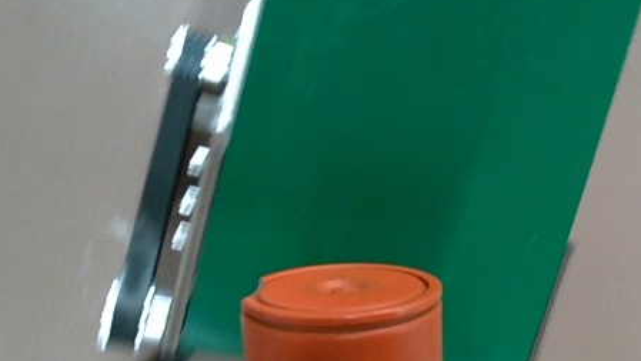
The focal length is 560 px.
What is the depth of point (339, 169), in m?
0.211
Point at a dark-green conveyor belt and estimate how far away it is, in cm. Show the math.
Position in the image: (443, 92)
Edges: (251, 66), (592, 153)
Apparent size = √((592 - 251)² + (153 - 66)²) = 352 px
Actual size ≈ 14.3 cm
Distance = focal length × actual size / apparent size = 560 × 14.3 / 352 = 22.8 cm
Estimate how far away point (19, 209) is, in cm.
24.4
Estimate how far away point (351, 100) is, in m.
0.207
